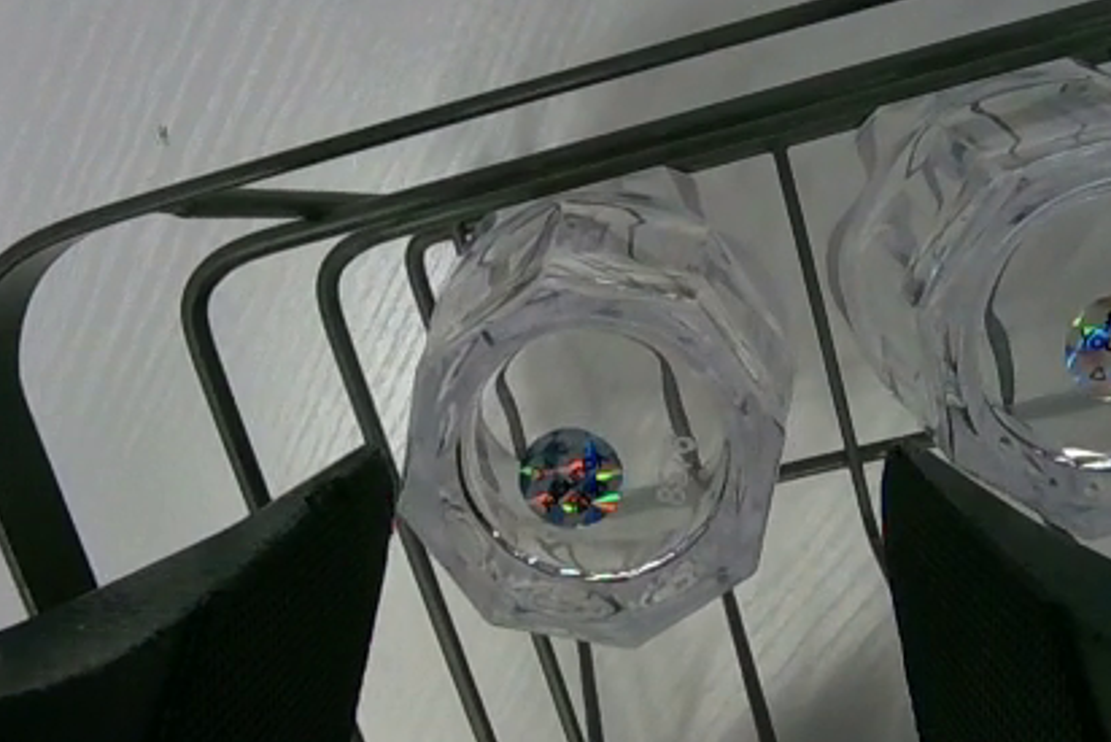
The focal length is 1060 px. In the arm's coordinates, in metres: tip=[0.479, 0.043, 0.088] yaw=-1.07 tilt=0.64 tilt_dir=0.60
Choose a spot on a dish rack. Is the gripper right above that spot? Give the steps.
Dish rack: at (9, 451)
Going straight down, the gripper lands at: (627, 465)
Error right in the picture ≈ -0.065 m
Error up in the picture ≈ 0.014 m
Picture right, in the arm's axes = (cos(yaw), sin(yaw)) = (cos(-1.07), sin(-1.07)) = (0.480, -0.877)
Picture up, in the arm's axes = (-sin(yaw), cos(yaw)) = (0.877, 0.480)
Move = error right × picture right + error up × picture up = -0.065 × (0.480, -0.877) + 0.014 × (0.877, 0.480) = (-0.019, 0.064) m
Target = tip + move = (0.479, 0.043) + (-0.019, 0.064) = (0.460, 0.107) m
Distance to move = √((-0.019)² + 0.064²) = 0.067 m
Lined up (within 0.02 m)? 0.067 ≥ 0.02, so no
